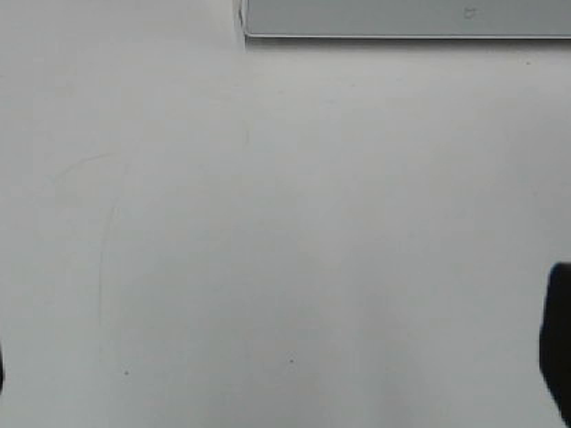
Prompt: How far does the spot at (388,44) lie from the point of view of this shot in cm? No need to be exact.
Response: 55 centimetres

Prompt: How far does the spot at (114,66) lie from the point of view of this shot in cm? No need to be exact.
Response: 51 centimetres

Prompt: How far does the spot at (7,230) lie from the point of view of this shot in cm? No need to be exact.
Response: 41 centimetres

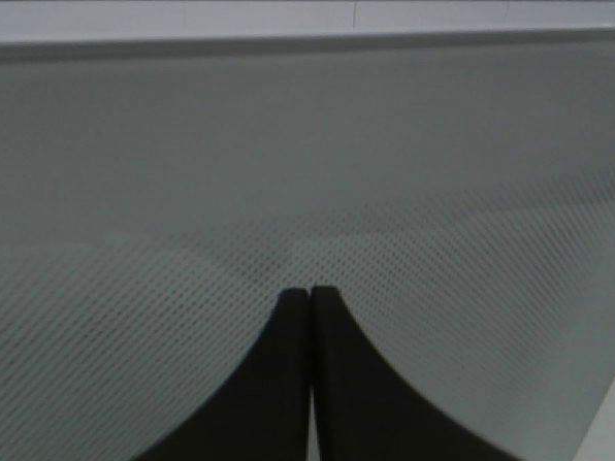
Prompt: How far does the spot at (168,442) lie from the point of view of this shot in cm? No need to be exact.
Response: 7 centimetres

Prompt: How far does the spot at (299,426) lie from the point of view of this shot in cm? No need to be exact.
Response: 7 centimetres

Prompt: How far does the spot at (354,366) lie from the point of view of this shot in cm? No need to be exact.
Response: 8 centimetres

